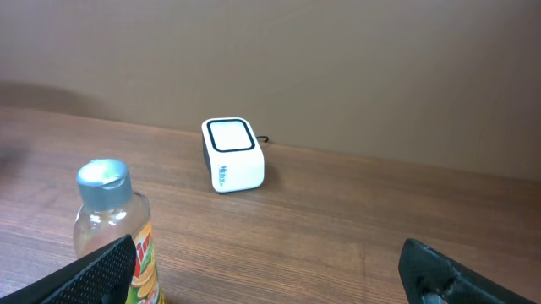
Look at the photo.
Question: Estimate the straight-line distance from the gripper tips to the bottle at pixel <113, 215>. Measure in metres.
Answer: 0.138

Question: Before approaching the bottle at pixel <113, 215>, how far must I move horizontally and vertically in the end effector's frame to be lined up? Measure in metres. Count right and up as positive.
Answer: -0.105, -0.045

